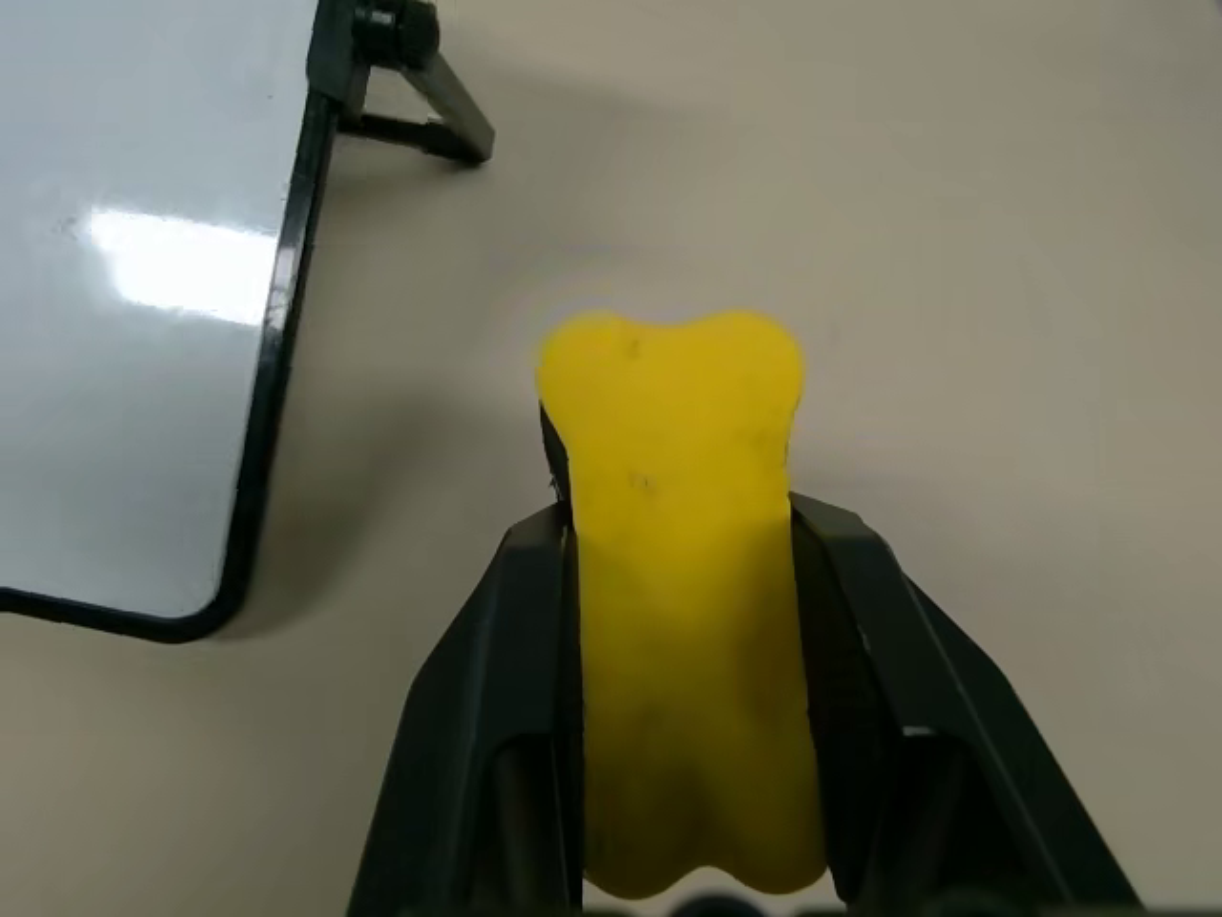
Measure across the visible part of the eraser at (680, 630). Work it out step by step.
Actual span ≈ 6.1 cm
Edge pixels: (668, 326), (691, 870)
Apparent span = √((691 − 668)² + (870 − 326)²) = 544 px
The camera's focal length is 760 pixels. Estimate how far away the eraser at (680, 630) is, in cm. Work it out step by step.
Distance = focal length × actual span ÷ apparent span = 760 × 6.1 ÷ 544 = 8.5 cm
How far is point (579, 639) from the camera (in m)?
0.079
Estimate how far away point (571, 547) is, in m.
0.085
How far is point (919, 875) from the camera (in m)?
0.064
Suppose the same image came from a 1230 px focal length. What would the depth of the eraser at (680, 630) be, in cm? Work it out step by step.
Distance = focal length × actual span ÷ apparent span = 1230 × 6.1 ÷ 544 = 13.8 cm
